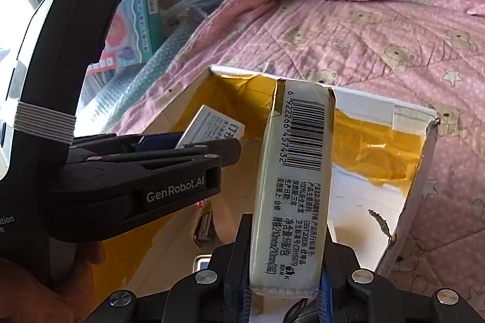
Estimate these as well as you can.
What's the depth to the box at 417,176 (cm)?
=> 14.7
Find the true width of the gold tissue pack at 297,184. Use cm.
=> 2.3
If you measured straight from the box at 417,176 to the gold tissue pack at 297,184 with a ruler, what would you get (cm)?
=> 9.5
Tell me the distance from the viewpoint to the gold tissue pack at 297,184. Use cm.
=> 8.7
